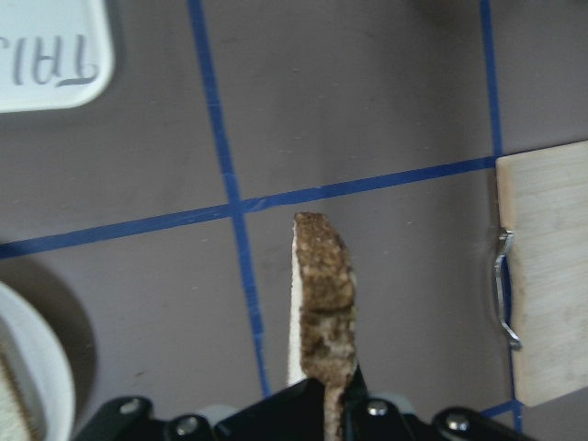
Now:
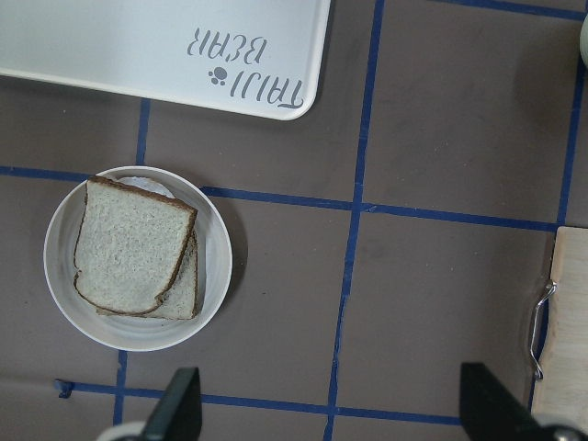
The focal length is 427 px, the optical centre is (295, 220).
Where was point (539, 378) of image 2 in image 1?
[518, 347]
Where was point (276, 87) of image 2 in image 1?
[42, 55]
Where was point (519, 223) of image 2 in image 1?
[452, 168]
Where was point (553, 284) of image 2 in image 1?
[508, 232]
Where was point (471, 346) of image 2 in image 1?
[433, 339]
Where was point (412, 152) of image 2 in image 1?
[290, 108]
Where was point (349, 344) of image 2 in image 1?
hidden
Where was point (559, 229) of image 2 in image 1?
[499, 161]
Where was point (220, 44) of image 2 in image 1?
out of view
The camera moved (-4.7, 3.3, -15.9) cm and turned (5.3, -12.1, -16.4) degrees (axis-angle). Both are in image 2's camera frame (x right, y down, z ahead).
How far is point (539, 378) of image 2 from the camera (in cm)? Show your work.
In image 1: (518, 347)
Lens distortion: small
Without the rotation = (518, 347) rotated by (-5.3, 12.1, 16.4) degrees = (598, 497)
Disparity in y = 497 − 378 = 119 px
Pixels from centre = 497 − 220 = 277 px
Depth = (focal length × move down − pixels from centre × move ahead) ÷ disparity = (427 × 3.3 − 277 × (-15.9)) ÷ 119 = (1409.1 − (-4404.3)) ÷ 119 = 5813.4 ÷ 119 = 48.9 cm
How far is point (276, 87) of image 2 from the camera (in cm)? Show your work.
In image 1: (42, 55)
Lens distortion: small
Without the rotation = (42, 55) rotated by (-5.3, 12.1, 16.4) degrees = (200, 65)
Disparity in x = 200 − 276 = -76 px
Pixels from centre = 200 − 295 = -95 px
Depth = (focal length × move right − pixels from centre × move ahead) ÷ disparity = (427 × (-4.7) − (-95) × (-15.9)) ÷ (-76) = (-2006.9 − 1510.5) ÷ (-76) = -3517.4 ÷ (-76) = 46.3 cm
